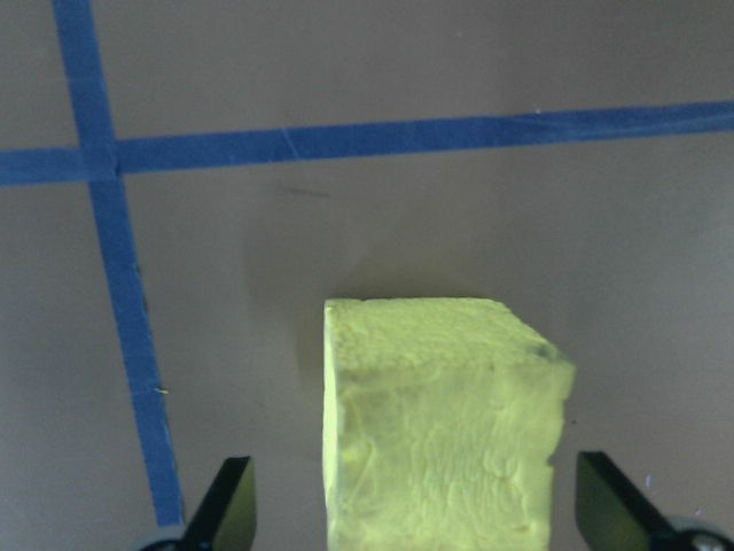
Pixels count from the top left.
(1) Which is farther from the spot the photo was taken from, point 110,22 or point 53,463? Format: JSON
Solution: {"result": "point 53,463"}
(2) what depth is point 509,311 at
Report lengths in inches. A rough figure will do. Format: JSON
Solution: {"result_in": 7}
(3) Of point 342,501 and point 640,459, which is a longer way from the camera? Format: JSON
Solution: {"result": "point 640,459"}
(4) I want to know how far point 595,95 is from the camera. Report lengths in inches. A rough figure will do. Format: JSON
Solution: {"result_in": 7}
